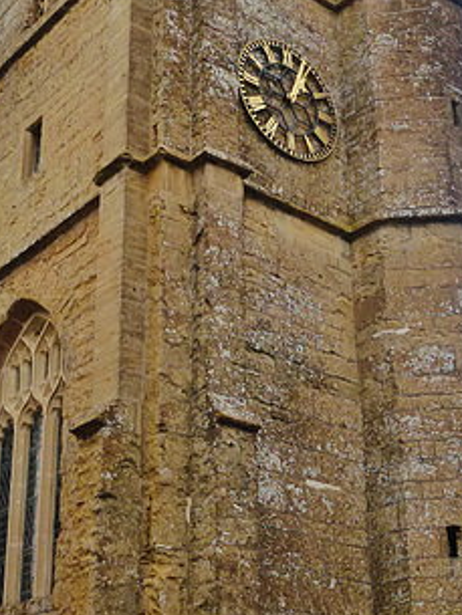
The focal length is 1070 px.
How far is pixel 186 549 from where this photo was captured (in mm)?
10877

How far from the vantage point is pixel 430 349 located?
13113 millimetres

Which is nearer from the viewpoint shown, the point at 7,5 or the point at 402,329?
the point at 402,329

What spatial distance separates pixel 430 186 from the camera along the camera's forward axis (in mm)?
14149

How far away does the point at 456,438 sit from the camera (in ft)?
41.2

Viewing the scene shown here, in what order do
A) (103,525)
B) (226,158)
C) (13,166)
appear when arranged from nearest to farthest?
(103,525) < (226,158) < (13,166)

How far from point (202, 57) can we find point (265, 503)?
5676 millimetres

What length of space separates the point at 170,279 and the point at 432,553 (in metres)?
4.26

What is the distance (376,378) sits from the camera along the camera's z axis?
1325cm

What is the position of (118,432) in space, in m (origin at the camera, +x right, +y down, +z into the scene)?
(-1.18, 1.31, 11.13)

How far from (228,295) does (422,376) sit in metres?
2.69

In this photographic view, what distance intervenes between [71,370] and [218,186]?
287 cm

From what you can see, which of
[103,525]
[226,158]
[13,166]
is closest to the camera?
[103,525]

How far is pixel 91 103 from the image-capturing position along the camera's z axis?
48.0ft

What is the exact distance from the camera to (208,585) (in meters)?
10.5

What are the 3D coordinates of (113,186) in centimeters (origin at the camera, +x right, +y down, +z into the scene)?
(-140, -144, 1273)

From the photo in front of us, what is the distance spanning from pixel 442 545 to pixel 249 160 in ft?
17.2

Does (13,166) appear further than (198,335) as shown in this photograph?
Yes

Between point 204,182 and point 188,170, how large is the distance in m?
0.40

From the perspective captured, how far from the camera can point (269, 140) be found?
13926 millimetres

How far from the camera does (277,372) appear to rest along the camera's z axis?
12602 mm

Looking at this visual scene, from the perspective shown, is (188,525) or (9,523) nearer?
(188,525)

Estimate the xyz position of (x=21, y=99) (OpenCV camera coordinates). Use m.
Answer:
(-3.31, -3.28, 16.87)
